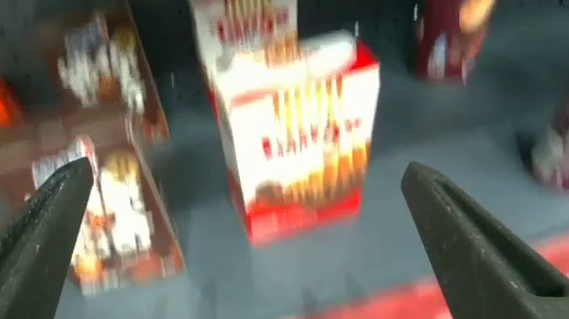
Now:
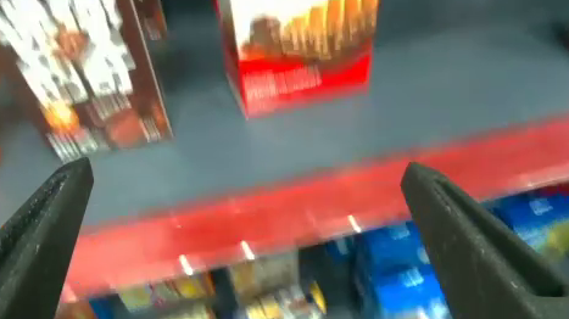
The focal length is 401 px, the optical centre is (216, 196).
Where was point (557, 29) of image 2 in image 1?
[521, 147]
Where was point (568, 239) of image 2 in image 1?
hidden
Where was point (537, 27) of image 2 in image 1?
[507, 142]
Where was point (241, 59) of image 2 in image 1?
[248, 210]
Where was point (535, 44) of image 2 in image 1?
[505, 163]
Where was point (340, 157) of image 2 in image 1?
[337, 298]
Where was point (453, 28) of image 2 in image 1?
[433, 139]
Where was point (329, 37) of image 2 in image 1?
[325, 190]
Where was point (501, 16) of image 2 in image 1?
[475, 126]
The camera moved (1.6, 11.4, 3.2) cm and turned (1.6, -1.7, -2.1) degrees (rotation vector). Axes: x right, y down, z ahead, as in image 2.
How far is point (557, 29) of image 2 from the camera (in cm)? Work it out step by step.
Match in image 1: (521, 147)
Lens distortion: small
With the camera's turn undone = (521, 147) rotated by (-1.6, 1.7, 2.1) degrees = (541, 169)
Disparity in y = 169 - 29 = 140 px
Pixels from centre = 169 - 196 = -27 px
Depth = (focal length · move down - pixels from centre · move ahead) / disparity = (401 · 11.4 - (-27) · 3.2) / 140 = (4571.4 - (-86.4)) / 140 = 4657.8 / 140 = 33.3 cm
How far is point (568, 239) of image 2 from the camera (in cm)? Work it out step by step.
Match in image 1: hidden, so can't triangulate
Depth ≈ 54.2 cm
